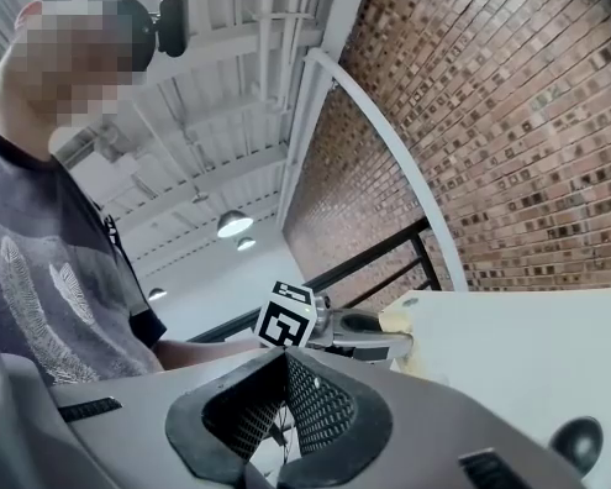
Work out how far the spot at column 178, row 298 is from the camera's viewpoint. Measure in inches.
161.6 in

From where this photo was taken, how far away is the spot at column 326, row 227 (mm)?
2897 mm

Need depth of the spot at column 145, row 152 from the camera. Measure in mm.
1285 mm

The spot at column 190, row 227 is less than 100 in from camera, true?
no

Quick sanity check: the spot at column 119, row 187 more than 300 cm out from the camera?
no

